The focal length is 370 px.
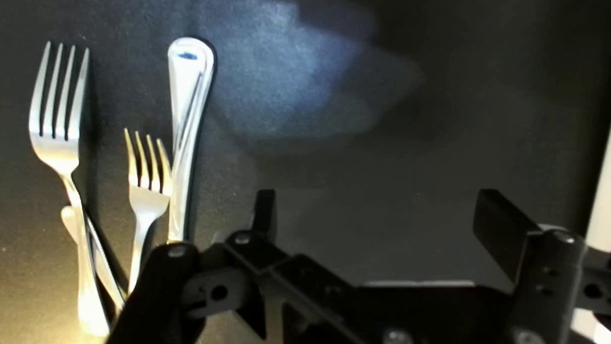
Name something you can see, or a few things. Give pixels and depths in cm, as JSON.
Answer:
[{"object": "knife handle", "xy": [184, 138], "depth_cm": 20.2}, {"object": "smaller fork", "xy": [148, 198], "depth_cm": 22.0}, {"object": "large fork", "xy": [56, 146], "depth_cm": 19.2}]

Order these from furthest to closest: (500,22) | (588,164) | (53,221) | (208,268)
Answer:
(53,221), (588,164), (500,22), (208,268)

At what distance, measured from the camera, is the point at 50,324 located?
0.880 ft

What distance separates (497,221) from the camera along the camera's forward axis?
14.0 cm

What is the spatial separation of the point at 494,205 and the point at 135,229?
0.655ft

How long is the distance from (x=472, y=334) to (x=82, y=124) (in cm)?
19.9

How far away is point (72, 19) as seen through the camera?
0.18 m

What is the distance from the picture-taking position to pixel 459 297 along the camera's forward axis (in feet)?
0.30

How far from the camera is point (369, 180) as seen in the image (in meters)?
0.21

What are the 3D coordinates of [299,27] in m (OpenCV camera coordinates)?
(-0.003, -0.070, 0.178)

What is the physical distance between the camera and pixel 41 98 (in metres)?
0.19

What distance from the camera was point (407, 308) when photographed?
8.7 centimetres

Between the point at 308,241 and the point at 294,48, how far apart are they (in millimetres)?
113

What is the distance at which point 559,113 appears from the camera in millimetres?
186

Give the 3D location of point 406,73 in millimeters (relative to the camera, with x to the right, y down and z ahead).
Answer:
(51, -50, 183)

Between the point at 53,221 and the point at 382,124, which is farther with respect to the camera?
the point at 53,221

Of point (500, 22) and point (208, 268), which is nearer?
point (208, 268)

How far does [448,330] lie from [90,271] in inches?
9.42
